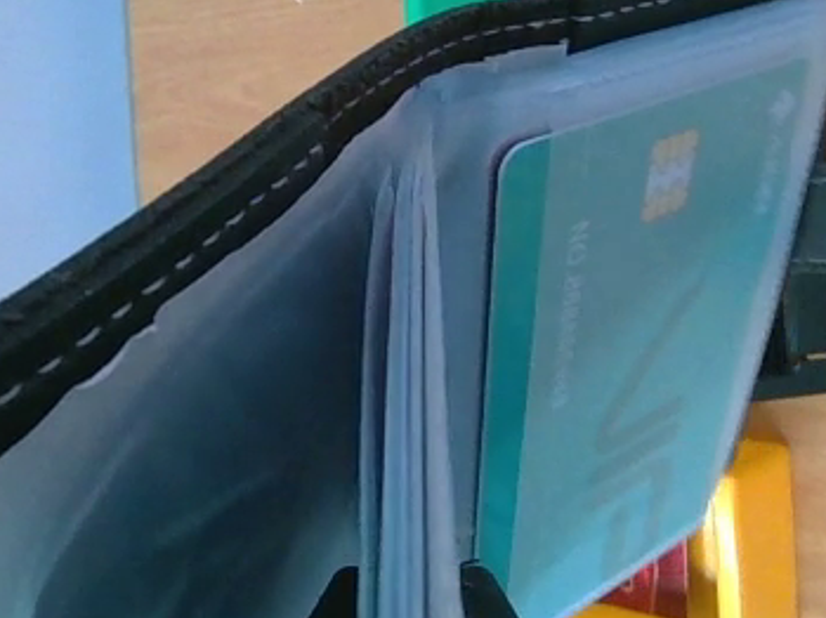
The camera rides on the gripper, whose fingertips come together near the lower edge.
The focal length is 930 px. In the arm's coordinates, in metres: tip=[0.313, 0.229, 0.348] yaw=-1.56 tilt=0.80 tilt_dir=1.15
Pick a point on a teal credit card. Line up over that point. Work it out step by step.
Teal credit card: pixel (626, 350)
Going straight down, the gripper lands at: (692, 464)
Offset right in the image ≈ -0.001 m
Offset up in the image ≈ 0.021 m
Image right, in the arm's axes = (cos(yaw), sin(yaw)) = (cos(-1.56), sin(-1.56)) = (0.011, -1.000)
Image up, in the arm's axes = (-sin(yaw), cos(yaw)) = (1.000, 0.011)
Move = offset right * image right + offset up * image up = -0.001 * (0.011, -1.000) + 0.021 * (1.000, 0.011) = (0.021, 0.001) m
New position = tip + move = (0.313, 0.229) + (0.021, 0.001) = (0.334, 0.230) m
Length of the move = sqrt(0.021^2 + 0.001^2) = 0.021 m
Lined up before the move (within 0.02 m)? 0.021 >= 0.02, so no
